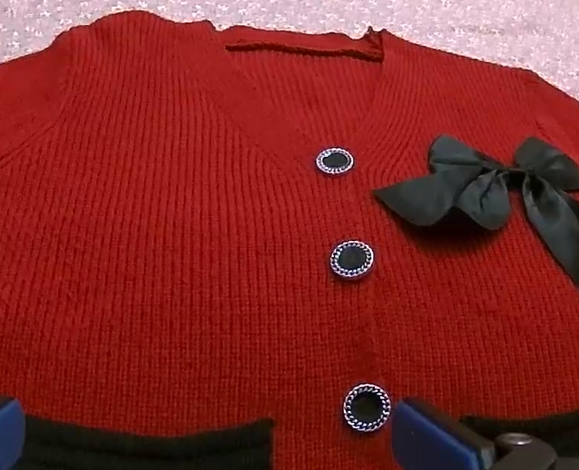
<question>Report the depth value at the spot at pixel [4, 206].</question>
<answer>Maybe 26.1 cm.</answer>
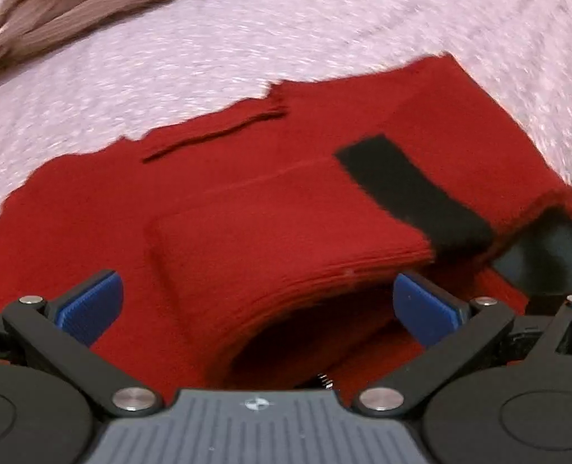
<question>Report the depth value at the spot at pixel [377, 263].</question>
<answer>Maybe 16.5 cm.</answer>
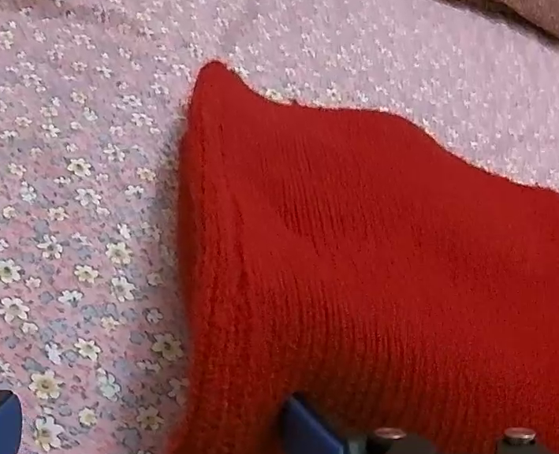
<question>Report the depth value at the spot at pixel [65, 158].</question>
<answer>Maybe 26.5 cm.</answer>
